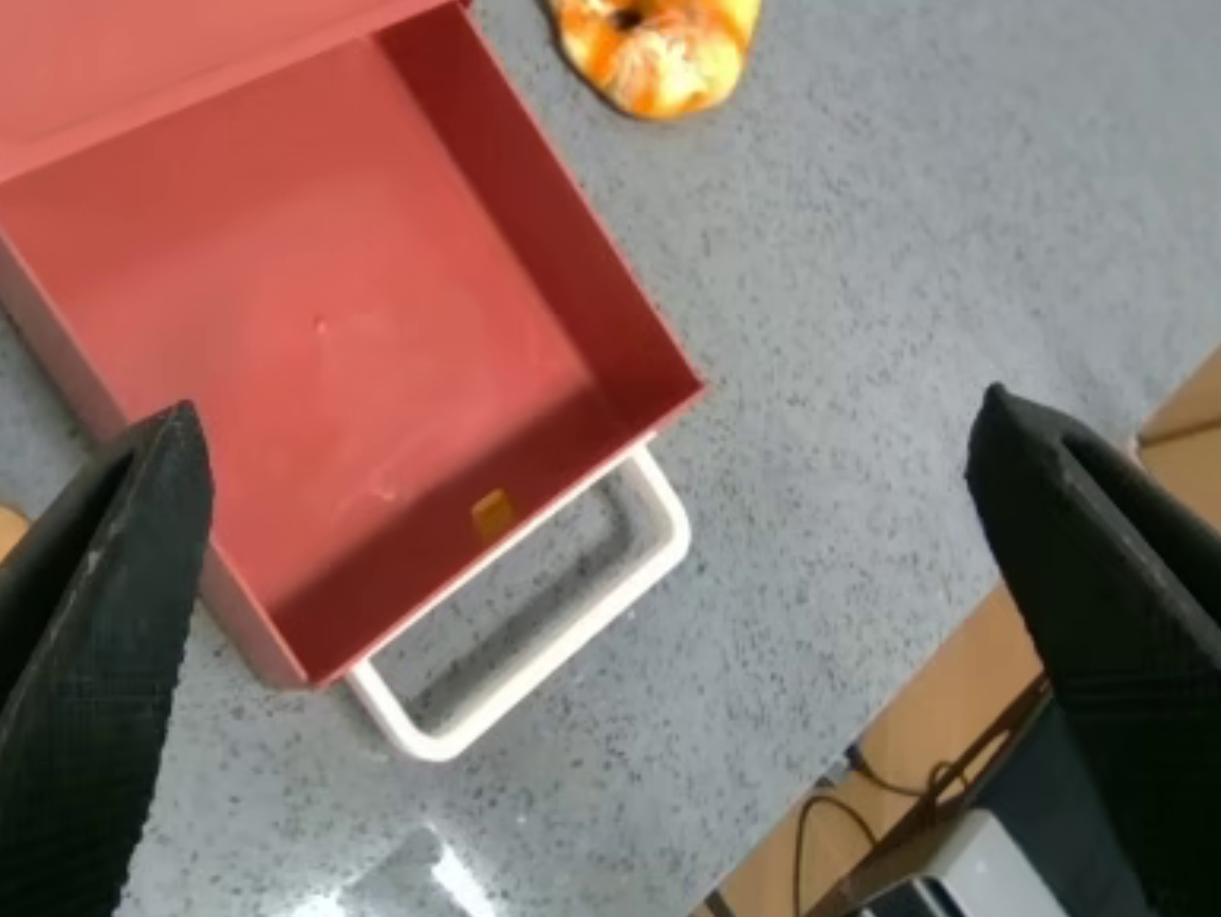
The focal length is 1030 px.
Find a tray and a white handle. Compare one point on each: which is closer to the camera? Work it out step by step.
Tray: pixel (255, 198), depth: about 39.9 cm
White handle: pixel (439, 744), depth: about 35.1 cm
Compare the depths: 35.1 < 39.9
Closer: white handle
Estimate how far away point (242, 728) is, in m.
0.36
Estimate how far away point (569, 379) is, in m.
0.45
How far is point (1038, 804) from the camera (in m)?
0.54
